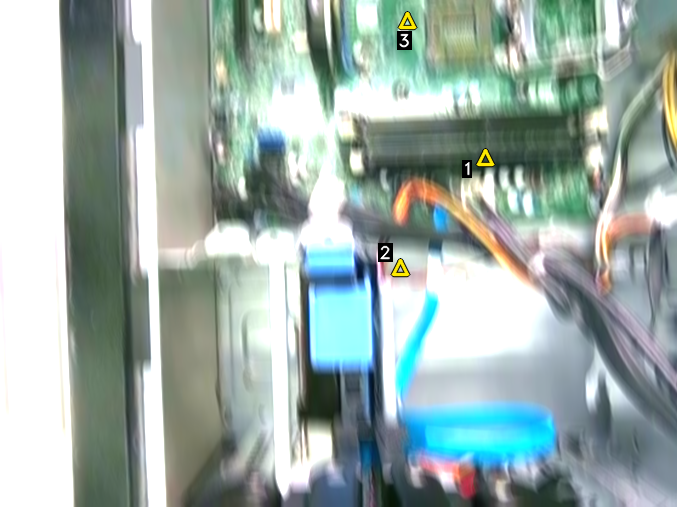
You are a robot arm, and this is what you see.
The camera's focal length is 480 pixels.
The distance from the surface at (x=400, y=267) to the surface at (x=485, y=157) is 89 mm.
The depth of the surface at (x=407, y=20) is 306 mm.
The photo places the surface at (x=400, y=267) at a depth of 322 mm.
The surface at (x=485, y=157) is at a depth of 280 mm.
